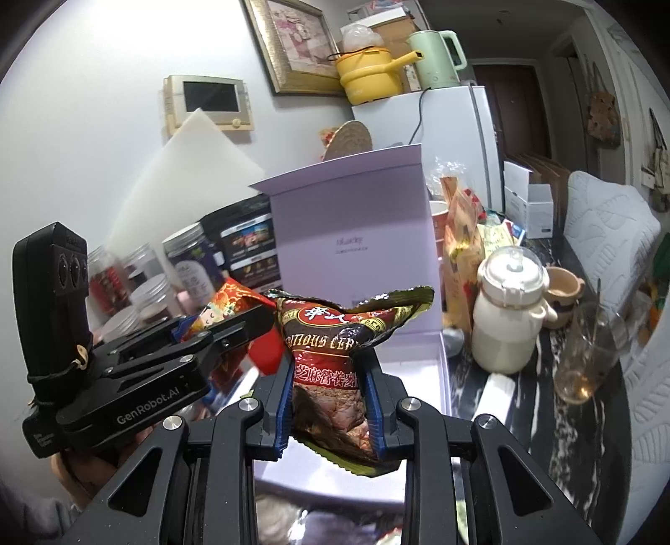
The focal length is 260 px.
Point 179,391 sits 9 centimeters from the camera.
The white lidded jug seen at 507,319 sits 24 centimeters from the camera.
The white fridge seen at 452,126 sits 68 centimeters from the camera.
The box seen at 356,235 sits 33 centimeters from the camera.
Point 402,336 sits 34 centimeters from the camera.
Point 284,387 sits 8 centimeters from the camera.
